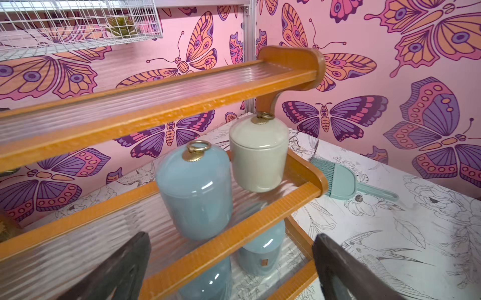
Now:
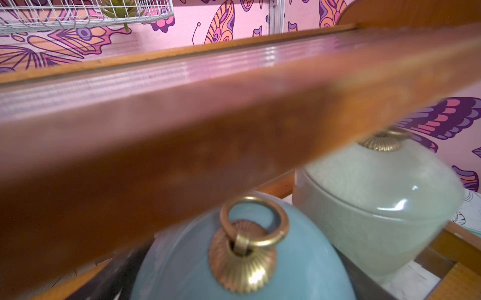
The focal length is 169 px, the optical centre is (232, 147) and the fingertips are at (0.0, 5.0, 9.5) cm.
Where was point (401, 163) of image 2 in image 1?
[264, 129]
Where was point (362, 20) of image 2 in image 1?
[266, 58]
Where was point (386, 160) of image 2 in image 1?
[258, 127]
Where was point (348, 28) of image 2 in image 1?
[259, 62]
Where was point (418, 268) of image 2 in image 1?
[291, 185]
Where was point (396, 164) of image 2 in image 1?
[261, 129]
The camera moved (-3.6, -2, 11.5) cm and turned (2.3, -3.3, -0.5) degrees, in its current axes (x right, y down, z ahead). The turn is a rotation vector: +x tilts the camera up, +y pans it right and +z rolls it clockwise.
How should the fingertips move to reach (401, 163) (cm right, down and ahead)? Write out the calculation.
Match in image 1: (264, 129)
Lens distortion: small
Without the rotation = (264, 129) rotated by (-2.3, 3.3, 0.5) degrees = (274, 136)
Parallax in x = 274 - 401 = -127 px
Pixels from centre = 274 - 232 = 42 px
Depth = (focal length * move right - pixels from centre * move ahead) / parallax = (169 * (-3.6) - 42 * 11.5) / (-127) = (-608.4 - 483) / (-127) = -1091.4 / (-127) = 8.6 cm
Right of the camera = (x - centre x) * depth / focal length = (401 - 232) * 8.6 / 169 = 8.6 cm
Down from the camera = (y - centre y) * depth / focal length = (163 - 147) * 8.6 / 169 = 0.8 cm
Offset = (right, down, depth) - fingertips = (8.6, 0.8, 8.6) - (0.0, 5.0, 9.5) = (8.6, -4.2, -0.9) cm
Would closing now pinch that exact spot? no
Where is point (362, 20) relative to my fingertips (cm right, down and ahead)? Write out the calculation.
Match in image 1: (266, 58)
Lens distortion: small
Without the rotation = (266, 58) rotated by (-2.3, 3.3, 0.5) degrees = (276, 66)
Parallax in x = 276 - 362 = -86 px
Pixels from centre = 276 - 232 = 44 px
Depth = (focal length * move right - pixels from centre * move ahead) / parallax = (169 * (-3.6) - 44 * 11.5) / (-86) = (-608.4 - 506) / (-86) = -1114.4 / (-86) = 13.0 cm
Right of the camera ~ 10.1 cm
Down from the camera ~ -9.2 cm
Offset = (right, down, depth) - fingertips = (10.1, -9.2, 13.0) - (0.0, 5.0, 9.5) = (10.1, -14.2, 3.5) cm
Would closing now pinch that exact spot? no
